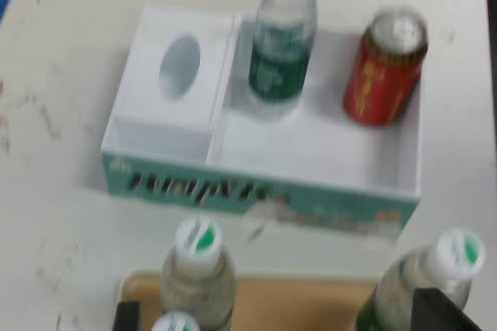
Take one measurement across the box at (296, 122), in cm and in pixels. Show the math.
True span ~ 29.7 cm
Edge pixels: (117, 96), (419, 141)
Apparent span = sqrt((419 - 117)**2 + (141 - 96)**2) = 305 px
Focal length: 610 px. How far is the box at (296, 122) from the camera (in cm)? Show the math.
Depth = focal length * true span / apparent span = 610 * 29.7 / 305 = 59.4 cm
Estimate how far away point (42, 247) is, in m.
0.623
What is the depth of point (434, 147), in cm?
66.6
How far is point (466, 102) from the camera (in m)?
0.694
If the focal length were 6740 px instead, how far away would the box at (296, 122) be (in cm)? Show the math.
Depth = focal length * true span / apparent span = 6740 * 29.7 / 305 = 656.3 cm
